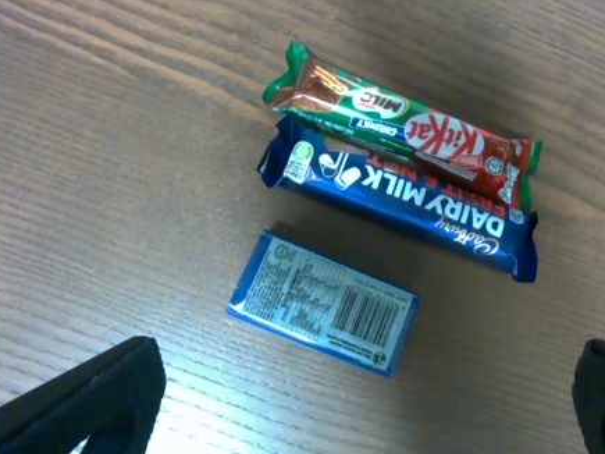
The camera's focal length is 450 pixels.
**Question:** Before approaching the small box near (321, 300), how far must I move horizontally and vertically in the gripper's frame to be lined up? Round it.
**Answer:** Left by 0.02m; down by 0.05m

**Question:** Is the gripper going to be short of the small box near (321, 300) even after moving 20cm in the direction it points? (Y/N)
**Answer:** N

